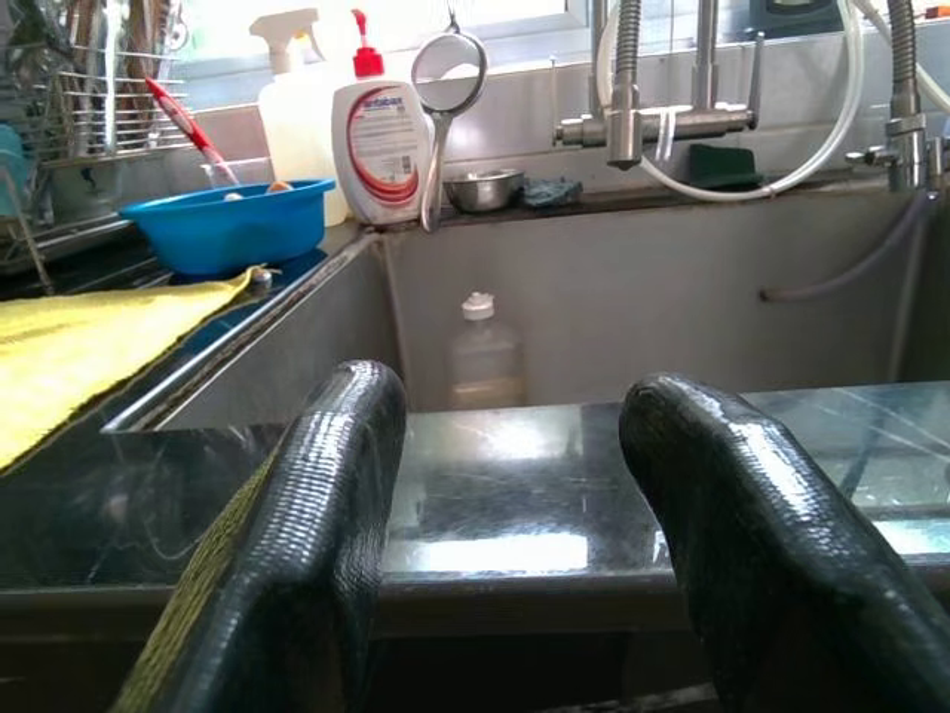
Is the smaller steel bowl at [483, 192] skinnier than 5 centimetres?
1: No
2: Yes
2

To move the bottle at [380, 129] onto the spot where the smaller steel bowl at [483, 192] is, which way and how far in camera left/right, up/down and forward/back?
1: left by 9.7 centimetres, then down by 5.4 centimetres, then forward by 1.8 centimetres
2: right by 9.7 centimetres, then down by 5.4 centimetres, then forward by 1.8 centimetres
3: right by 9.7 centimetres, then up by 5.4 centimetres, then forward by 1.8 centimetres
4: left by 9.7 centimetres, then up by 5.4 centimetres, then forward by 1.8 centimetres
2

